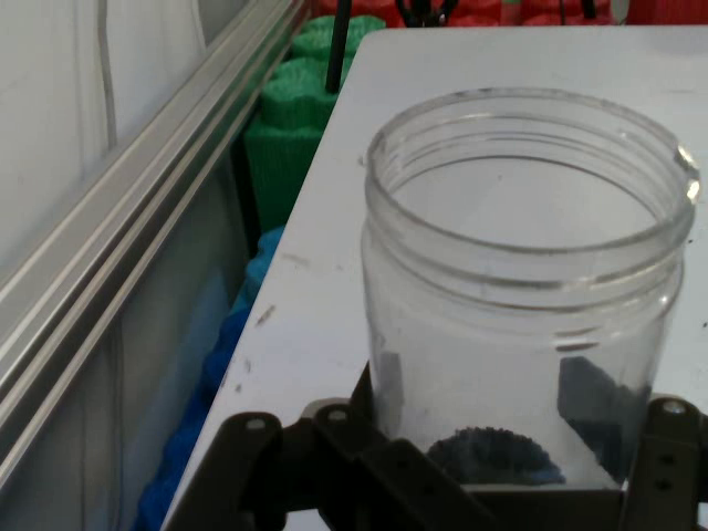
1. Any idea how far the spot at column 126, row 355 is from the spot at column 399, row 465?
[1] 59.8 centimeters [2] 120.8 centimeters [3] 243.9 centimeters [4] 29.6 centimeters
1
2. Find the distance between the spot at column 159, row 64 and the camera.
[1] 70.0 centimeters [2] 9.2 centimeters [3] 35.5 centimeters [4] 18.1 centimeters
1
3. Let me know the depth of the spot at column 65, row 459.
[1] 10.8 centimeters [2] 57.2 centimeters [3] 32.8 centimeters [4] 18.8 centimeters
2
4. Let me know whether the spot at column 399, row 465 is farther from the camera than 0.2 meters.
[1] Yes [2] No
2
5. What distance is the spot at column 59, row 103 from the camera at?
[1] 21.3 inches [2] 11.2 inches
1
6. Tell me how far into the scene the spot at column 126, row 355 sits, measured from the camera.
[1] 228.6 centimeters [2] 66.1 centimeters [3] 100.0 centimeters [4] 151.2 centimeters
2
